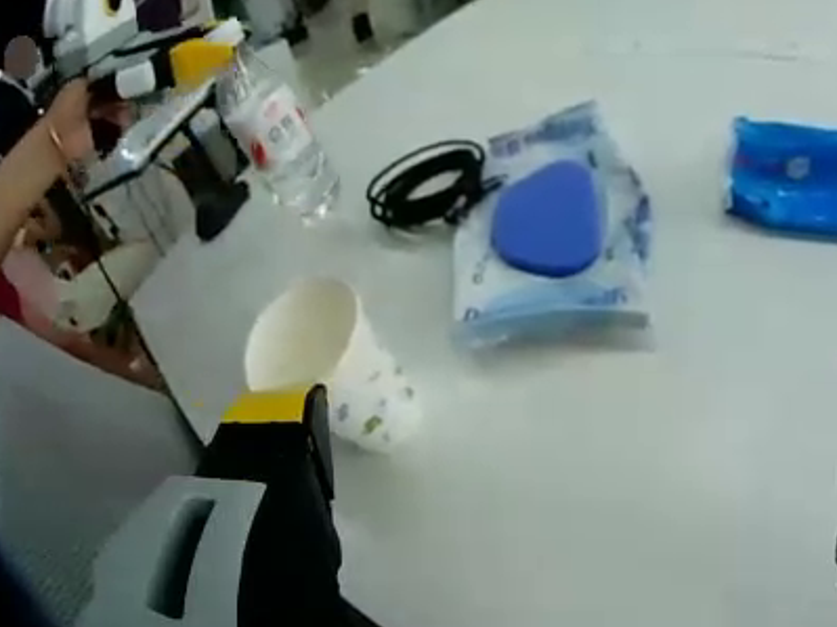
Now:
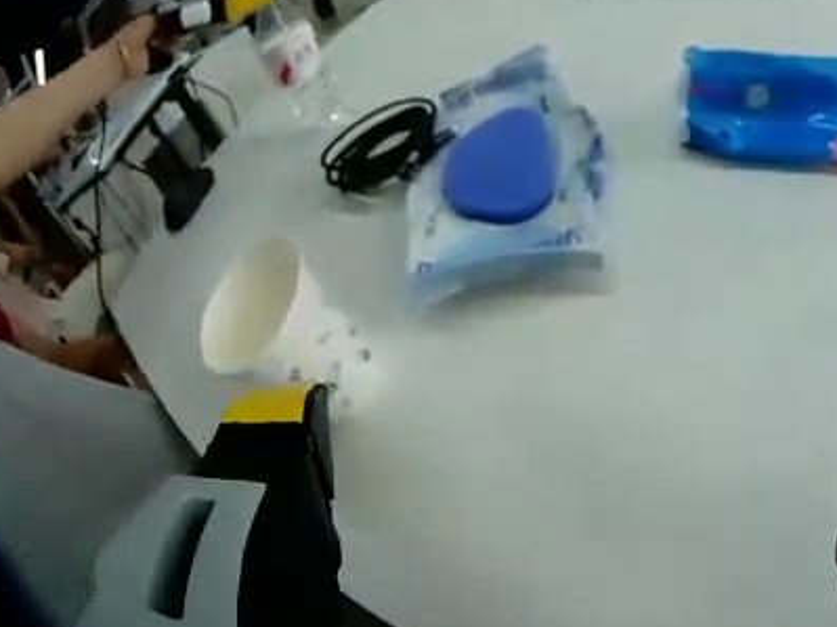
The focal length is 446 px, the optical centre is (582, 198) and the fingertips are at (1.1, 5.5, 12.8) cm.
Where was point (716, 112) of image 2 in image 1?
[759, 181]
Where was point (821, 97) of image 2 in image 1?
out of view
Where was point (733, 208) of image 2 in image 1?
[771, 275]
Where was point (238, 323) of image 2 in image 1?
[289, 356]
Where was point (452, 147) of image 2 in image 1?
[499, 195]
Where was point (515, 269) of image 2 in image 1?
[564, 324]
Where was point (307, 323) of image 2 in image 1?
[359, 363]
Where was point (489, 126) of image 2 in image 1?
[538, 178]
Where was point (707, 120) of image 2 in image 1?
[750, 189]
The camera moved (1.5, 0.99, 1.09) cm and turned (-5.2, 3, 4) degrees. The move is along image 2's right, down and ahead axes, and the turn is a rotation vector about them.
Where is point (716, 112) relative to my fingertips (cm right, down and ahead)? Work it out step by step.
Same point in image 1: (759, 181)
Lens distortion: too large to triangulate
Estimated depth: about 26.1 cm
Right of the camera: about 8.2 cm
Down from the camera: about -5.3 cm
Offset = (right, down, depth) - fingertips = (8.2, -5.3, 26.1) - (1.1, 5.5, 12.8) = (7.1, -10.8, 13.3) cm
Between the fingers? no
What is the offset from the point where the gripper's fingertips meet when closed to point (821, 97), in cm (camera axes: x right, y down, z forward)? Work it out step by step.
Same point in image 1: out of view, so can't triangulate
Estimated depth: about 24.1 cm
Right of the camera: about 14.7 cm
Down from the camera: about -6.2 cm
Offset = (right, down, depth) - fingertips = (14.7, -6.2, 24.1) - (1.1, 5.5, 12.8) = (13.6, -11.7, 11.3) cm
Between the fingers? no
